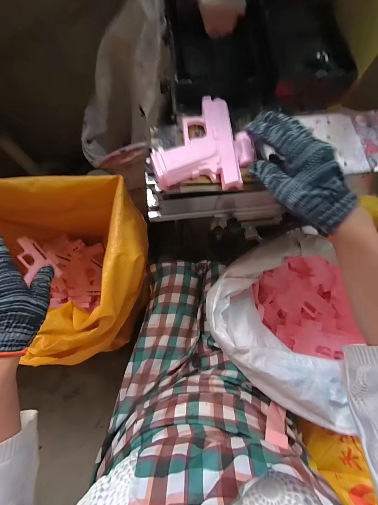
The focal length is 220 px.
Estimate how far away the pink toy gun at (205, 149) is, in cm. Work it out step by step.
Opposite edges: (150, 154), (254, 154)
Physical size ≈ 13.9 cm
Size in the image = 254 - 150 = 104 px
Distance = focal length * physical size / size in the image = 220 * 13.9 / 104 = 29.4 cm
